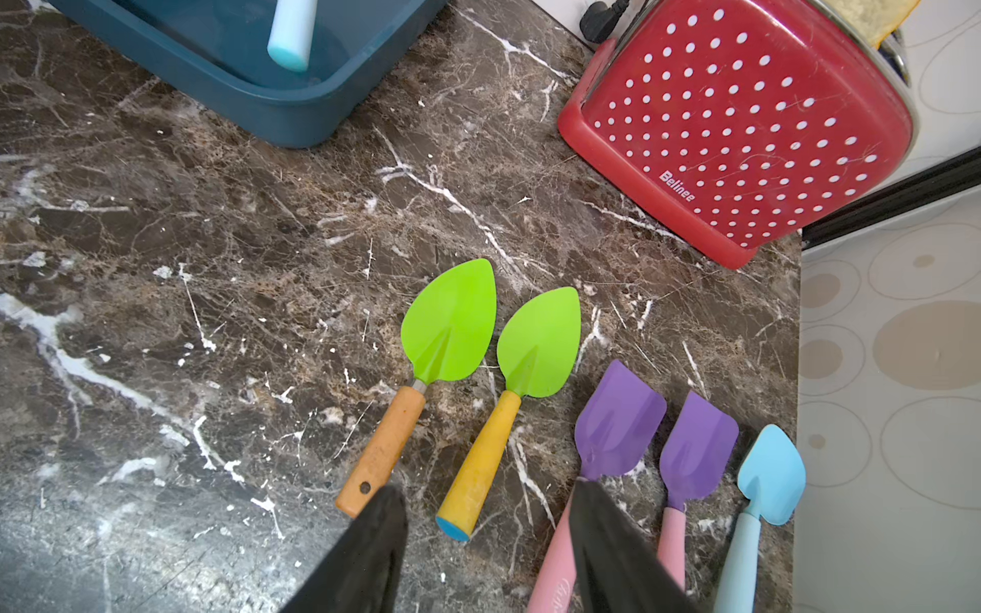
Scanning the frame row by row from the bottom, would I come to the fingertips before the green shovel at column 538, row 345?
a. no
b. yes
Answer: b. yes
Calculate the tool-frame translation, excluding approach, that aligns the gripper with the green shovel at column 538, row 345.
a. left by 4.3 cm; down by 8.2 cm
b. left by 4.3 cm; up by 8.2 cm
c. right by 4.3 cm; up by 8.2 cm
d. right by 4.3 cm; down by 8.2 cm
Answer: d. right by 4.3 cm; down by 8.2 cm
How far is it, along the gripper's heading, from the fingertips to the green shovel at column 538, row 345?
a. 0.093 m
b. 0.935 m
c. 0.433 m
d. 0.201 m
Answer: d. 0.201 m
